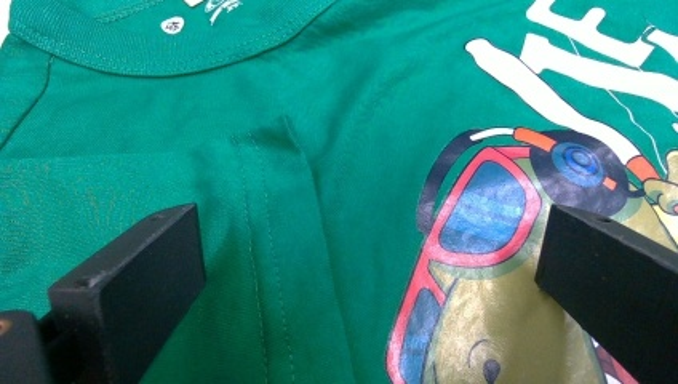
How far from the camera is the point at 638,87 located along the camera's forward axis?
125mm

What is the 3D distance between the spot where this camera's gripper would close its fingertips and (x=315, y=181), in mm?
20

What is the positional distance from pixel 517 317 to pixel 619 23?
134 millimetres

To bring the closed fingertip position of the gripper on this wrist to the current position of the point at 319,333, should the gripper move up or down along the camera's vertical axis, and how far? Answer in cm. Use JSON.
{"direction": "down", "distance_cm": 2.9}

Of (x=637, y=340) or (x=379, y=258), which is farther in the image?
(x=379, y=258)

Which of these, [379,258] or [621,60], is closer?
[379,258]

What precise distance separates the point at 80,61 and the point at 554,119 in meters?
0.180

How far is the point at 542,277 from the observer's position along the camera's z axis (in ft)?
0.297

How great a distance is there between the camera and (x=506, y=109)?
0.400ft

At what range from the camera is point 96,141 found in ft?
0.389

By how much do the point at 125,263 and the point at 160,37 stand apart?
12.1cm

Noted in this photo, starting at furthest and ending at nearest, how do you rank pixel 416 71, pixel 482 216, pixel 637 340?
pixel 416 71, pixel 482 216, pixel 637 340

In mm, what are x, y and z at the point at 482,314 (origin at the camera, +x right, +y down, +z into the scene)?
(37, 32, 90)

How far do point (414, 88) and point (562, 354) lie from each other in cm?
9.3

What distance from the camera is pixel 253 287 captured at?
3.73 inches

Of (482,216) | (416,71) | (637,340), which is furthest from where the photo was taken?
(416,71)

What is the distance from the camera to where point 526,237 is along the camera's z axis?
10.0 cm

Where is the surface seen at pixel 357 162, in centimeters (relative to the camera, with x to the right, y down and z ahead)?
(0.6, -1.0, 11.3)

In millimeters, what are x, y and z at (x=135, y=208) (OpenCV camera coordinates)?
(-54, 4, 91)

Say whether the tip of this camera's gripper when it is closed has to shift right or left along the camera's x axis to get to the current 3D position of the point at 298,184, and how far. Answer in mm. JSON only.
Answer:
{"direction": "left", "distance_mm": 22}

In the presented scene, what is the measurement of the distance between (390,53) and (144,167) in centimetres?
9.7

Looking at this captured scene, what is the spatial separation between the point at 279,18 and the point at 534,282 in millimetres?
136

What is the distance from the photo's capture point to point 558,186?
0.352 feet

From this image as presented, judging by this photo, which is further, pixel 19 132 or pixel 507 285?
pixel 19 132

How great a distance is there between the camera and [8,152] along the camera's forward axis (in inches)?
4.61

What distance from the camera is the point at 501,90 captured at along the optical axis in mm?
126

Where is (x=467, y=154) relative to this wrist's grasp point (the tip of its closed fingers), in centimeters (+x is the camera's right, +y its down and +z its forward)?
(3.3, -2.0, 0.0)
